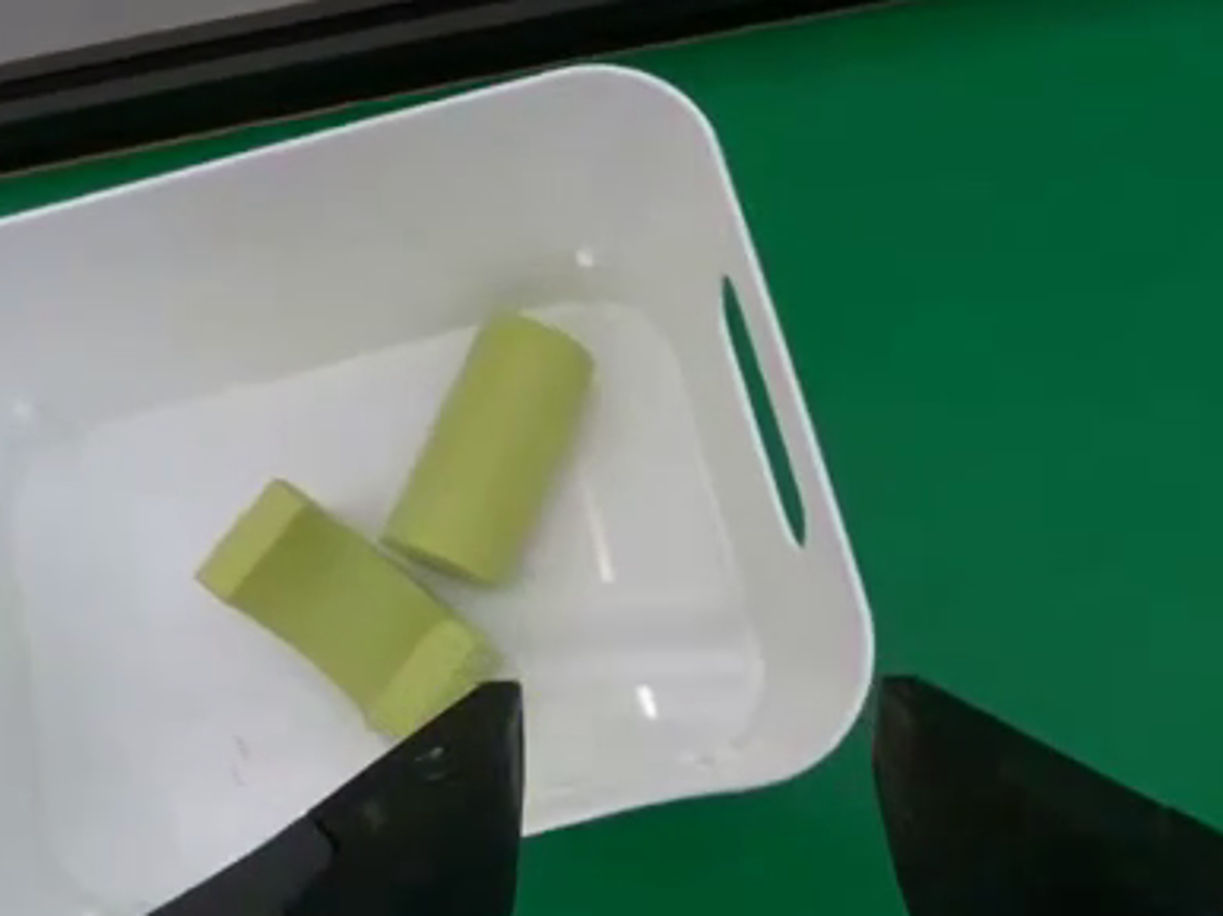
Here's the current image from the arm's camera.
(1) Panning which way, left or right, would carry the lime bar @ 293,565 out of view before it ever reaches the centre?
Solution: Right.
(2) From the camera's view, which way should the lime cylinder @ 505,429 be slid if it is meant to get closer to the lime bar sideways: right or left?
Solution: Left.
